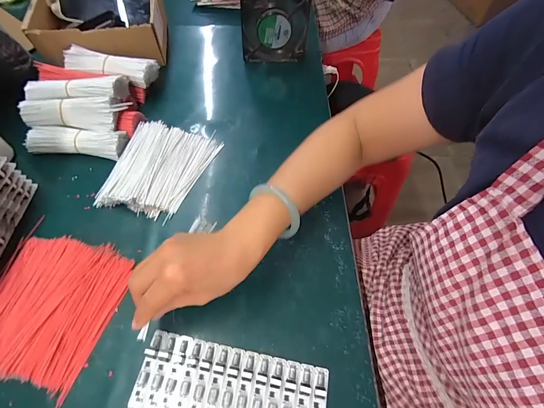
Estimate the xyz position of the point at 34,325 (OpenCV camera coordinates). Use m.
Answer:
(-0.256, 0.130, 0.305)

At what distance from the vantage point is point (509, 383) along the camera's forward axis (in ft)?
0.66

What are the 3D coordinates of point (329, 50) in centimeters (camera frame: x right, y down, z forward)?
(20.3, -55.1, 109.3)

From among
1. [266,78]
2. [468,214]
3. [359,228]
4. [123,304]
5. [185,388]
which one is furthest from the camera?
[359,228]

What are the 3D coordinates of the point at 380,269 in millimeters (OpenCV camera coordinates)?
(158, 98, 440)

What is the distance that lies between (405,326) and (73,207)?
0.47 m

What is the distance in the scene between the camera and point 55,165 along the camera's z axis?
454mm

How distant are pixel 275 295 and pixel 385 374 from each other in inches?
6.34

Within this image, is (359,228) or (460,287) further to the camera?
(359,228)

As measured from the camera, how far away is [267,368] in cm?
30.4

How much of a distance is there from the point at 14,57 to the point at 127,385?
0.53 m

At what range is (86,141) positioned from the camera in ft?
1.43

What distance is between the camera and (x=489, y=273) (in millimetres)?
214

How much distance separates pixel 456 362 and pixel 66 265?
1.370 feet

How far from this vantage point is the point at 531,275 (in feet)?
0.65

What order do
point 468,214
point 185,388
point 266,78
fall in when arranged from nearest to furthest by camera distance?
point 468,214 → point 185,388 → point 266,78

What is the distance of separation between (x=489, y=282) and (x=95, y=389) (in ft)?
1.21

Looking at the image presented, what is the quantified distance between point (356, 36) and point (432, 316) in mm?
1081

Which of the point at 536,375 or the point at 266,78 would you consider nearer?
the point at 536,375

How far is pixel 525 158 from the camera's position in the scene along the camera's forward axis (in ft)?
0.65

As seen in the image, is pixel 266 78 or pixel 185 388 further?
pixel 266 78

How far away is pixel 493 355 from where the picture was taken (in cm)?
21.2

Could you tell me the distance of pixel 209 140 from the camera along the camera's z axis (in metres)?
0.49
